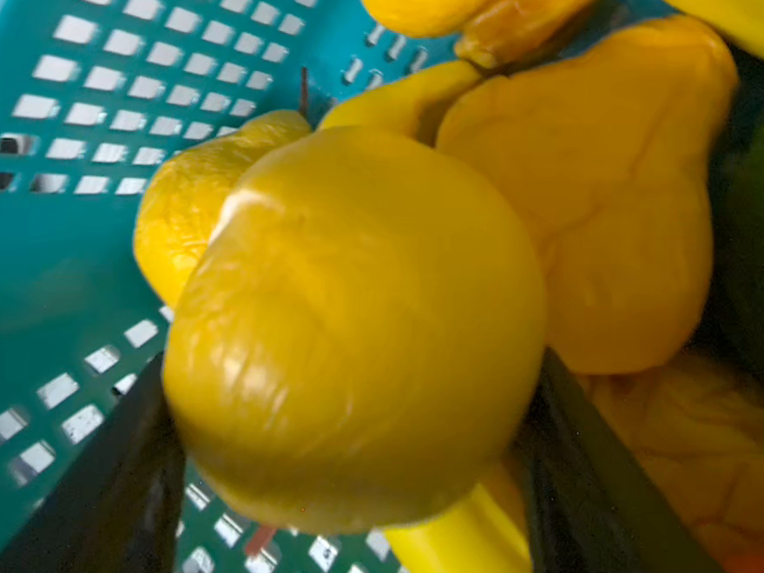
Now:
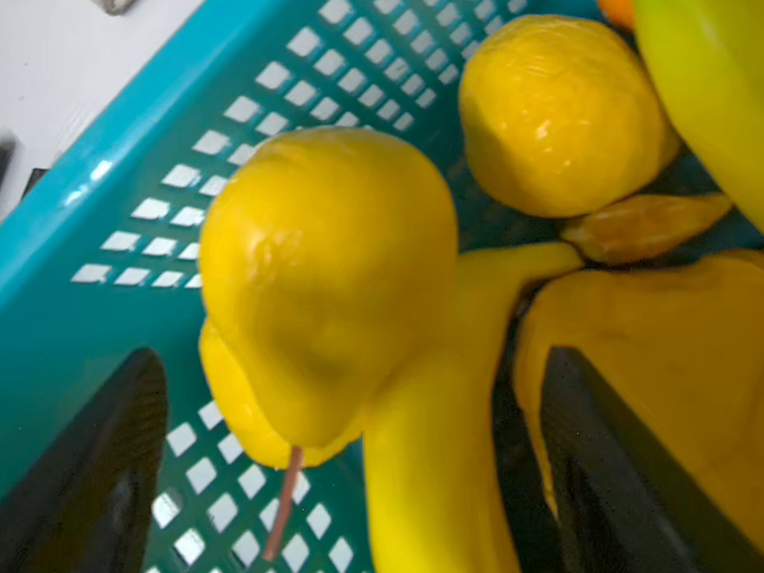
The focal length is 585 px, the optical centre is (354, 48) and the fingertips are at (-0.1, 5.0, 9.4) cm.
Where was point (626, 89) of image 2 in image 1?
out of view
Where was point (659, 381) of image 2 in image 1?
[540, 147]
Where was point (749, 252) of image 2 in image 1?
[649, 20]
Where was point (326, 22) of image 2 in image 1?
out of view
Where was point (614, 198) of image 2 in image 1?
out of view
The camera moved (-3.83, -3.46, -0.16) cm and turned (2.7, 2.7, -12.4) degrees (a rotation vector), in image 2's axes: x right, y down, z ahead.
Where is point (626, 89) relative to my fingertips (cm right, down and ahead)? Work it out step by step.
In image 1: out of view, so can't triangulate
Depth: about 14.8 cm
Right of the camera = (x - centre x) * depth / focal length = (626 - 354) * 14.8 / 585 = 6.9 cm
Down from the camera = (y - centre y) * depth / focal length = (89 - 48) * 14.8 / 585 = 1.0 cm
From the fingertips = (right, down, depth) - fingertips = (6.9, 1.0, 14.8) - (-0.1, 5.0, 9.4) = (7.0, -4.0, 5.4) cm
Between the fingers? no
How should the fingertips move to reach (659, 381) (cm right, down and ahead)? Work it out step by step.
In image 1: (540, 147)
Lens distortion: small
With the camera's turn undone = (540, 147) rotated by (-2.7, -2.7, 12.4) degrees = (484, 209)
Parallax in x = 484 - 659 = -175 px
Pixels from centre = 484 - 354 = 130 px
Depth = (focal length * move right - pixels from centre * move ahead) / parallax = (585 * (-3.83) - 130 * (-0.16)) / (-175) = (-2240.55 - (-20.8)) / (-175) = -2219.75 / (-175) = 12.7 cm
Right of the camera: about 6.6 cm
Down from the camera: about 6.8 cm
From the fingertips = (right, down, depth) - fingertips = (6.6, 6.8, 12.7) - (-0.1, 5.0, 9.4) = (6.7, 1.8, 3.3) cm
Between the fingers? no
